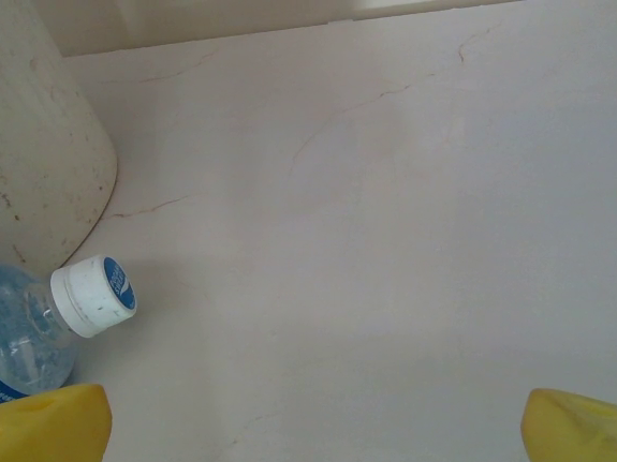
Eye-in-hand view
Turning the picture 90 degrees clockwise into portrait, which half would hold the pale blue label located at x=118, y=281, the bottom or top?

top

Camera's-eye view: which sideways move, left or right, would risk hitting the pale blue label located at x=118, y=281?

left

